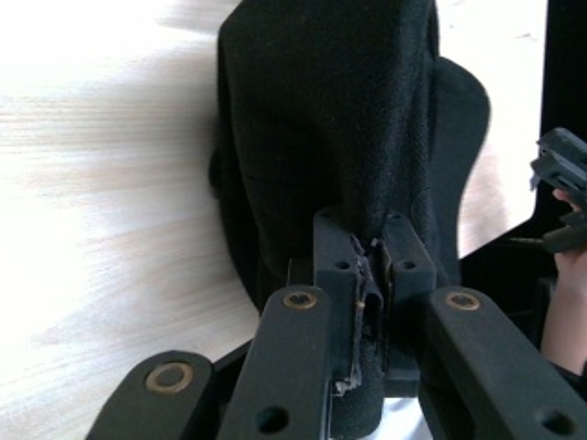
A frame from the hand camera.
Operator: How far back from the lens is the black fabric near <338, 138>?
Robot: 0.103 meters
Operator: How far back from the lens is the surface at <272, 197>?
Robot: 0.145 meters
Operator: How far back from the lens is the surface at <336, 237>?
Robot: 0.094 meters
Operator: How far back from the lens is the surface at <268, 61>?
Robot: 0.121 meters
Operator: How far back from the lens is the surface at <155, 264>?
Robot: 0.198 meters
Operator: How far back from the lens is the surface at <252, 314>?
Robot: 0.242 meters
